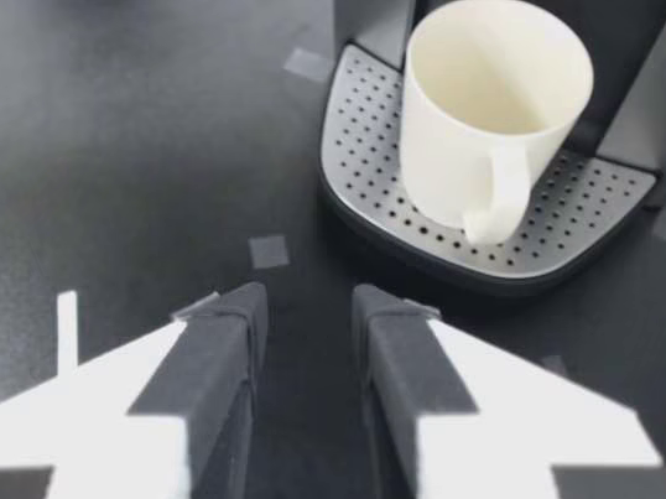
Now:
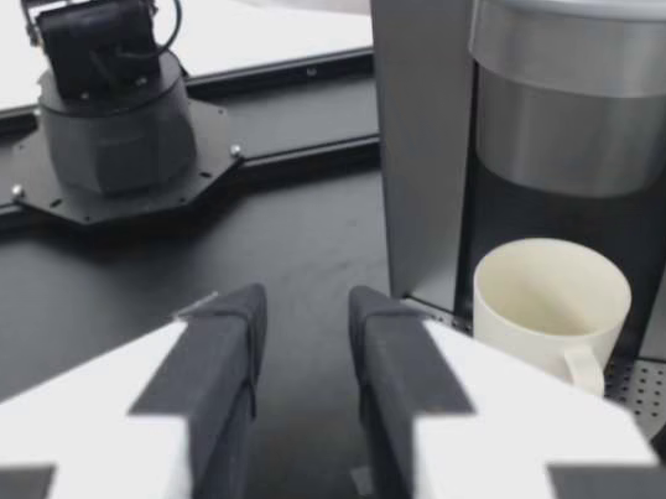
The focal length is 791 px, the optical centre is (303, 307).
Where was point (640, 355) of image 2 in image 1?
[597, 153]
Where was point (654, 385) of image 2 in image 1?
[602, 191]
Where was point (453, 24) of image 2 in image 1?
out of view
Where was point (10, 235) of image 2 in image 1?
out of view
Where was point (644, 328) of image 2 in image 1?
[609, 123]
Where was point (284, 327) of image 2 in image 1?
[206, 59]
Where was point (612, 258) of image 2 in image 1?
[590, 33]
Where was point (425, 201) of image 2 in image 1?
out of view
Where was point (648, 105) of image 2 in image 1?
out of view
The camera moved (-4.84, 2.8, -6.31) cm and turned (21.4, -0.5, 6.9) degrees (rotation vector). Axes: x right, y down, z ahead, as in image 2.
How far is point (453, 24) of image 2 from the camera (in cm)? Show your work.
In image 1: out of view, so can't triangulate
Depth ≈ 38.7 cm
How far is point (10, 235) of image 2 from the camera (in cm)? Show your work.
In image 1: out of view, so can't triangulate
Depth ≈ 68.2 cm
